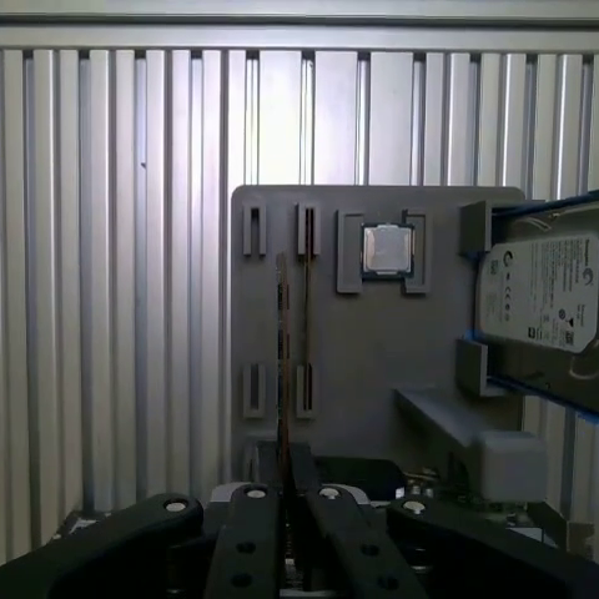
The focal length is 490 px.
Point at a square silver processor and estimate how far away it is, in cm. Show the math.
Position in the image: (386, 247)
Endpoints: (387, 224), (387, 275)
Span in pixels = 275 - 224 = 51 px
Real span: about 3.4 cm
Distance from the camera = focal length * real span / span in pixels = 490 * 3.4 / 51 = 32.7 cm
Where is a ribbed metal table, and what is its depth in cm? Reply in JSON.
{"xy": [97, 313], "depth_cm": 35.2}
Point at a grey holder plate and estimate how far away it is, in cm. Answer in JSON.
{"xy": [371, 362], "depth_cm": 34.8}
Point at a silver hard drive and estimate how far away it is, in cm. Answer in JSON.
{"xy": [552, 301], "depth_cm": 26.0}
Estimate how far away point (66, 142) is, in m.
0.34
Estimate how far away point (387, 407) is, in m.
0.35
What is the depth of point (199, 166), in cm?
34.6
